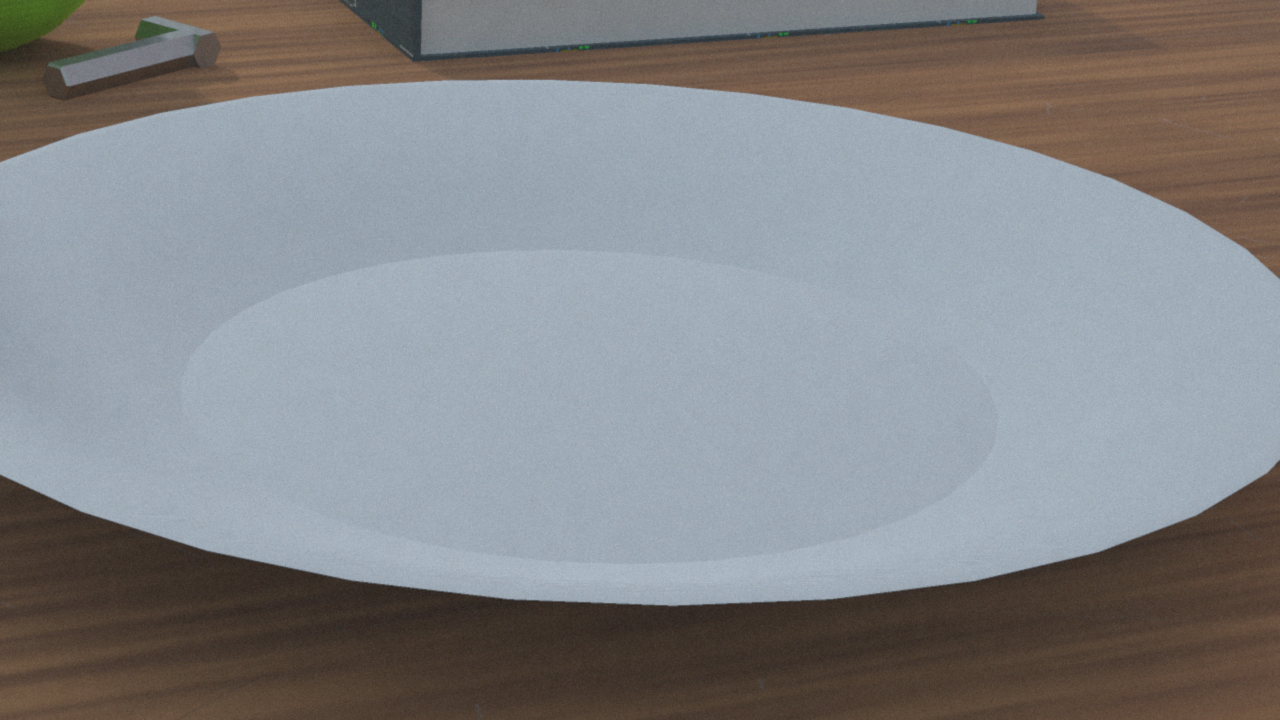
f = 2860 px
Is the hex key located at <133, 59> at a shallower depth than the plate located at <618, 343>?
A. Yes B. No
B.
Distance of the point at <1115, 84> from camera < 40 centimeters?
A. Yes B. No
B.
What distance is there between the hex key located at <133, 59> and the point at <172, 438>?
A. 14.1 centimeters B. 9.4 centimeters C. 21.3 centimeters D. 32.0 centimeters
C.
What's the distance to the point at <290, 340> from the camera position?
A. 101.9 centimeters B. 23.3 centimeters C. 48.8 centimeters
C.
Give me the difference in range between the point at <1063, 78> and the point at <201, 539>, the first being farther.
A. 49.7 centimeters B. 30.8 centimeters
B.
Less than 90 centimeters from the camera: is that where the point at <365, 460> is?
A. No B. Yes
B.
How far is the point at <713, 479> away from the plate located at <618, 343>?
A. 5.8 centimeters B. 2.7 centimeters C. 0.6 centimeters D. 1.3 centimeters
A.
